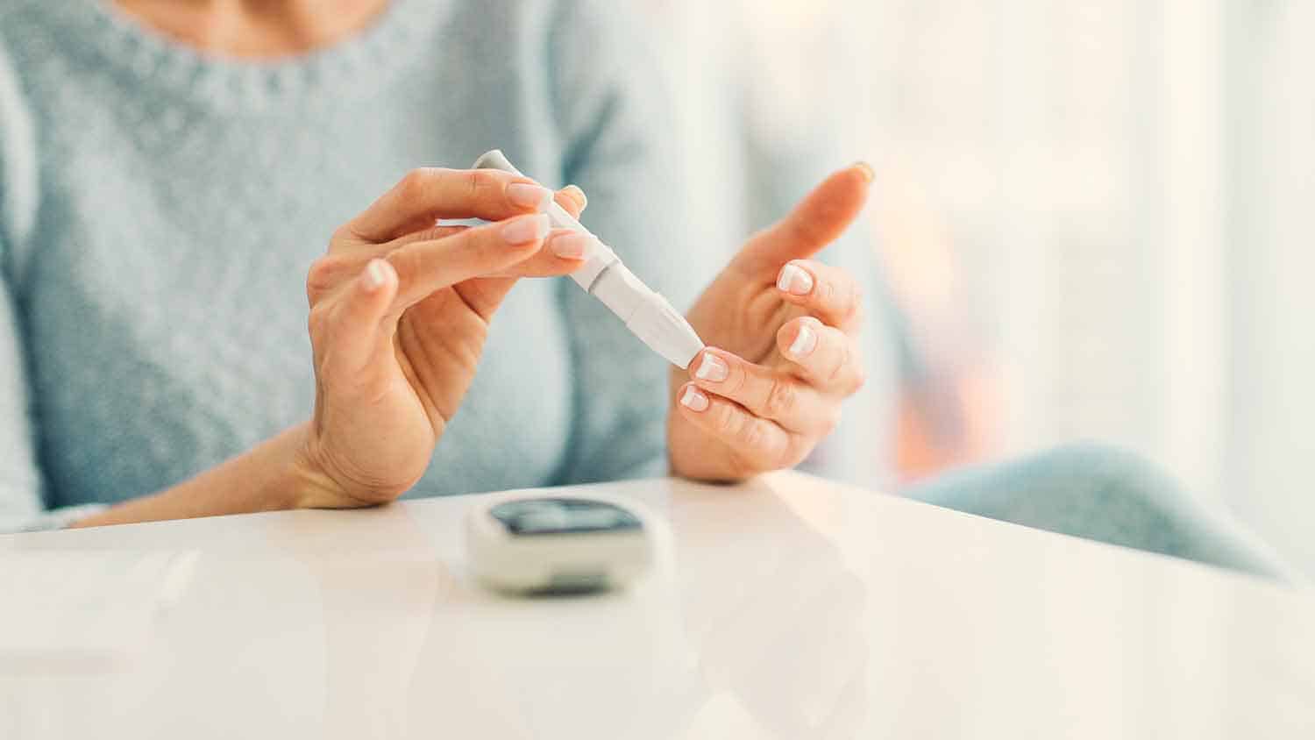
The range from the camera to the lancing device is fifty-nine centimetres.
Relative to the camera, the surface at (726,401) sits at a depth of sixty-one centimetres.
The distance from the camera to the surface at (1041,493) is seventy-four centimetres.
From where the picture was taken, the surface at (266,293) is about seventy-seven centimetres away.
